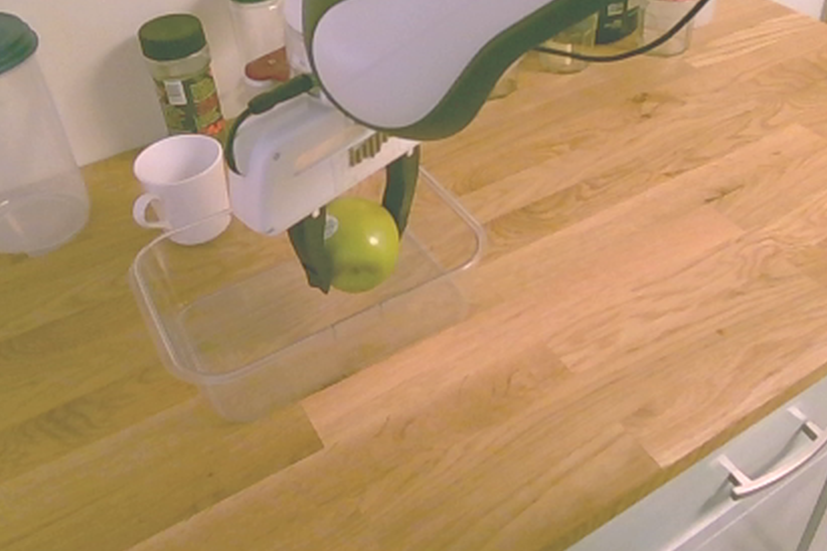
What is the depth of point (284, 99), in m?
0.49
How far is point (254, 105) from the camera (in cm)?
47.3
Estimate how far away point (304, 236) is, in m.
0.57
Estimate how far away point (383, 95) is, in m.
0.36
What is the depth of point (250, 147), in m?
0.48
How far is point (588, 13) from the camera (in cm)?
31.6
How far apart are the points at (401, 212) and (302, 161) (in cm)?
14.8
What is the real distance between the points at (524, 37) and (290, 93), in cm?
20.5
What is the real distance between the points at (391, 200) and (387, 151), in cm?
7.5
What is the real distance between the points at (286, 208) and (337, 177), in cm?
4.4
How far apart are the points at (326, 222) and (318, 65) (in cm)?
21.8
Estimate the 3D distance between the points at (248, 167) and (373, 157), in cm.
10.3
